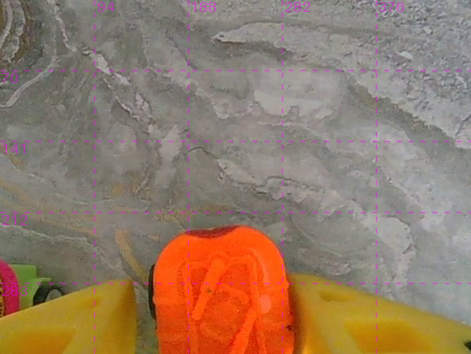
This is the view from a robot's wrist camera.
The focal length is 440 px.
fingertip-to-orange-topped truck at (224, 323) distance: 1.6 centimetres.
